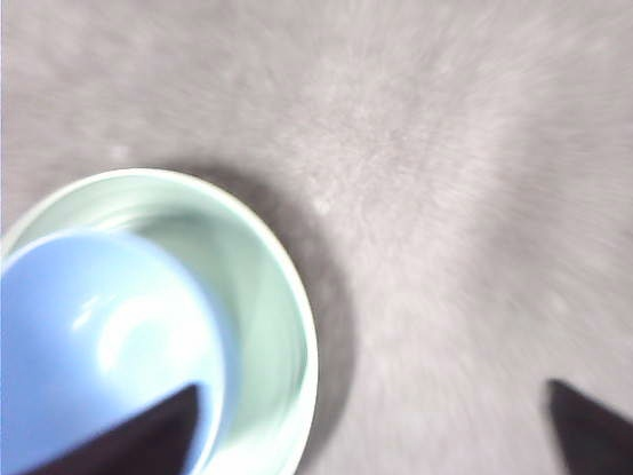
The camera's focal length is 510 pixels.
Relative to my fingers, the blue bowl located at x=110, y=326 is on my left.
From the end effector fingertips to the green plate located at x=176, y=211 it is 20cm.
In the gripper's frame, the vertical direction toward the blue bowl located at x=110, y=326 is down.
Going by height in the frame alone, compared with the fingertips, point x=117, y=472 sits lower.
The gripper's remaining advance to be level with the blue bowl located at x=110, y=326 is 13cm.
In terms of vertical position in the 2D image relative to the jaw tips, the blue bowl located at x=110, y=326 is further up.
